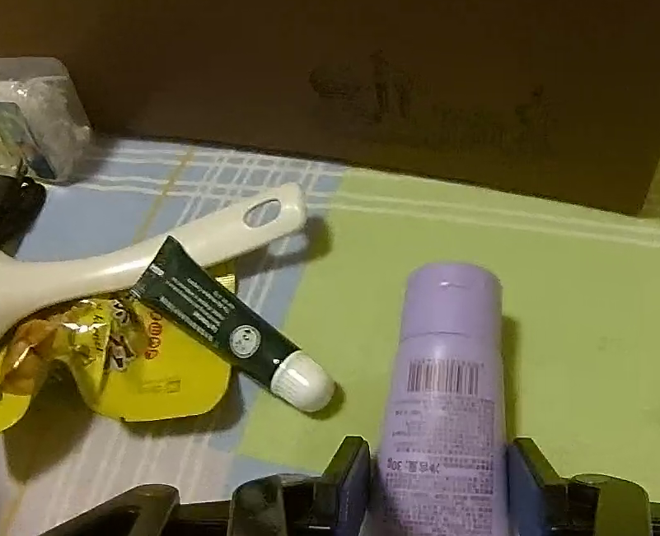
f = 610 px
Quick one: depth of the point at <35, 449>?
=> I'd estimate 7.8 inches.
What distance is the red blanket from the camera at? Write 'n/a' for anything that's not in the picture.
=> n/a
